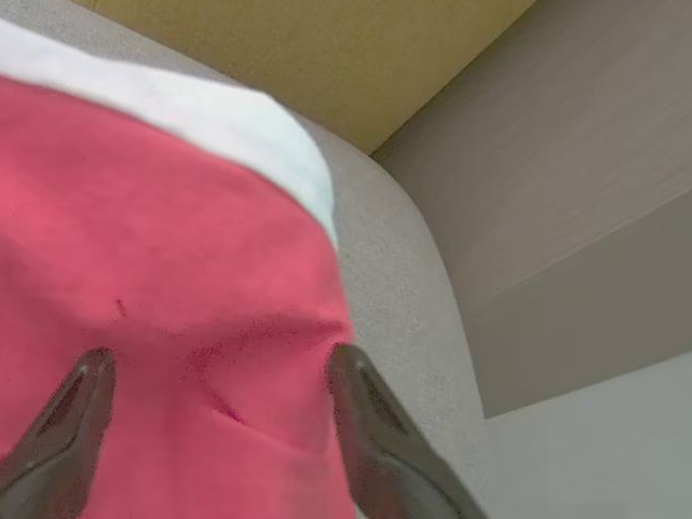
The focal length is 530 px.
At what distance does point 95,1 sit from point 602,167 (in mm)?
356

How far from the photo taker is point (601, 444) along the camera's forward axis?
521 mm

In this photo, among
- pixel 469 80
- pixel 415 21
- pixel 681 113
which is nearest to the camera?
pixel 681 113

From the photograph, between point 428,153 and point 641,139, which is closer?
point 641,139

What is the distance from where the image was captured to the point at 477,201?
1.451ft

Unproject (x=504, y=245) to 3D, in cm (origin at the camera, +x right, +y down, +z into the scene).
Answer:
(10.8, -0.8, 41.5)

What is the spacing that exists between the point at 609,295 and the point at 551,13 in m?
0.205

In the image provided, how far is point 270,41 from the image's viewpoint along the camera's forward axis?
1.337ft

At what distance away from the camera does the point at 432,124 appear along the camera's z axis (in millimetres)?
495

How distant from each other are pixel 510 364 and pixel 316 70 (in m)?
0.294

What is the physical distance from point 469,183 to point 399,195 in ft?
0.169

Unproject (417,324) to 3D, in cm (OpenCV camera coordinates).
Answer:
(4.3, 4.1, 35.2)

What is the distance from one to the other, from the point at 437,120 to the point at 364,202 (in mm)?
137

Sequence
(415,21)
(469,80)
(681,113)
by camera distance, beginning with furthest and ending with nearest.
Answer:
(469,80)
(415,21)
(681,113)

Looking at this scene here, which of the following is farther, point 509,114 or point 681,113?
point 509,114

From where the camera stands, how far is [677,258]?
40.9cm

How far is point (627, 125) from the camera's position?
0.376 metres

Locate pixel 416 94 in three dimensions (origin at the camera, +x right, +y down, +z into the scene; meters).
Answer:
(0.054, -0.134, 0.480)

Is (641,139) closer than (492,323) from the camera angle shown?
Yes

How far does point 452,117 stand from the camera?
47.9cm

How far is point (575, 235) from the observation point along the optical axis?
382 millimetres

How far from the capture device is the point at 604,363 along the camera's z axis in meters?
0.514

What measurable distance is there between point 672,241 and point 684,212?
32 millimetres
